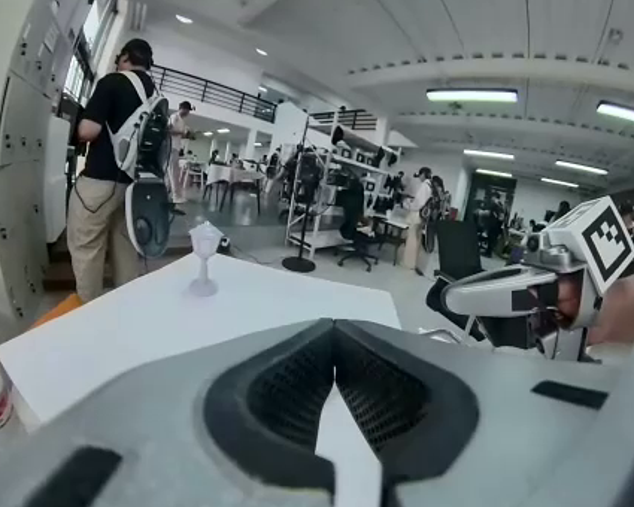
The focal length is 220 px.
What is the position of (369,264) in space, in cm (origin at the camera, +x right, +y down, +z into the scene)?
(72.7, 16.8, 313.1)

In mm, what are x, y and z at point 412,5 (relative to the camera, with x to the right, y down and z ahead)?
(857, -2220, 1174)

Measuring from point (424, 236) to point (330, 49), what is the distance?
3046 millimetres

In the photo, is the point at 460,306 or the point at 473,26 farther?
the point at 473,26

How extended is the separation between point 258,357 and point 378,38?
315.0cm

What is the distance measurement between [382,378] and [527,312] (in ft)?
0.578

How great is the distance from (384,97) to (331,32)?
1.908 meters

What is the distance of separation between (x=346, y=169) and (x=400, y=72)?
1681 mm

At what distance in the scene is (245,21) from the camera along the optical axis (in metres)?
1.634

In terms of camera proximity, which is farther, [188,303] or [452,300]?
[188,303]

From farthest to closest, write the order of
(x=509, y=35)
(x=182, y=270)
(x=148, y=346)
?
(x=509, y=35), (x=182, y=270), (x=148, y=346)

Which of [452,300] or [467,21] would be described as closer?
[452,300]

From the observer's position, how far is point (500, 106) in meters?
2.514

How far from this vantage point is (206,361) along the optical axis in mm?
73

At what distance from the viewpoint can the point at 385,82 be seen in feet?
8.603

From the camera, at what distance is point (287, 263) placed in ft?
8.860

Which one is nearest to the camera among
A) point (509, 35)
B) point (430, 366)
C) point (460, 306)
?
point (430, 366)

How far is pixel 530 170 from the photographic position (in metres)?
3.580

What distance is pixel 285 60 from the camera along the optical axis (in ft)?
7.610

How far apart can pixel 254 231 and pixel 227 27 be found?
102.34 inches

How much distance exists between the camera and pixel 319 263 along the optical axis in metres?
2.988

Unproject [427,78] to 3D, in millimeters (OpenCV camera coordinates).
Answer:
(1456, -2263, 2190)

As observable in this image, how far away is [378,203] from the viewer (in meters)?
3.971
